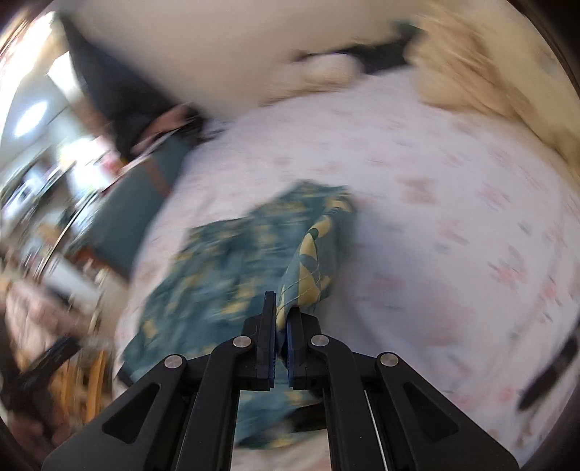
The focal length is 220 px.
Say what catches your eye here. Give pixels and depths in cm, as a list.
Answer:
- shorts (308, 261): 11.6 cm

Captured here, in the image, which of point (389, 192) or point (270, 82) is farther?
point (270, 82)

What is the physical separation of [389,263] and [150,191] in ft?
2.579

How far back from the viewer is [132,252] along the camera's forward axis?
534 mm

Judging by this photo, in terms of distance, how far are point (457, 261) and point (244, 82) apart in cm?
146.1

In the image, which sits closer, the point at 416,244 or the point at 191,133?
the point at 416,244

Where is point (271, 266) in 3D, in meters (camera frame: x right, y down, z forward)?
(-0.016, 0.037, 0.310)

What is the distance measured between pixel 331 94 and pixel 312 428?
3.122 feet

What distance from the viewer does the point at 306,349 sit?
77 mm

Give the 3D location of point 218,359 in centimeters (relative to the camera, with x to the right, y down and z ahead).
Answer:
(-2.2, 4.0, 6.6)

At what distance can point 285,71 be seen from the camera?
94.2cm

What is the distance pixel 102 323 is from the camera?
1478 mm

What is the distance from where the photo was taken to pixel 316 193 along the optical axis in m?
0.352

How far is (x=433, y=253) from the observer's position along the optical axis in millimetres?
207

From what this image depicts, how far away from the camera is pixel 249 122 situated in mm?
986

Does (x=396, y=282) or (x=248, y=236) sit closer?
(x=396, y=282)

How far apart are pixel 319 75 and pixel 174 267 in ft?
3.012

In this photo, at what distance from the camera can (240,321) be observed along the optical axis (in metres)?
0.272
